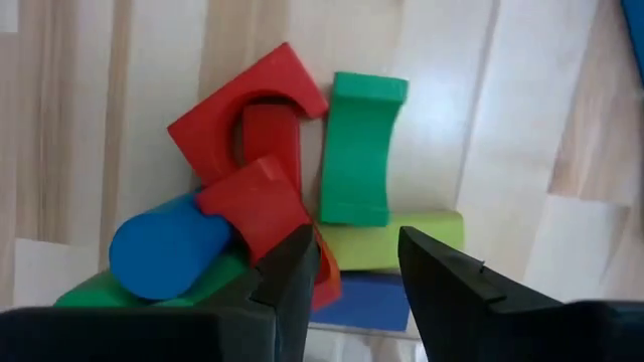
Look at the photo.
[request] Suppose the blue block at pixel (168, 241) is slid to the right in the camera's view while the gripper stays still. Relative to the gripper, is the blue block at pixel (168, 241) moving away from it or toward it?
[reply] toward it
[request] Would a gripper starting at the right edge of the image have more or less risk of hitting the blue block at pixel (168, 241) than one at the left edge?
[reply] less
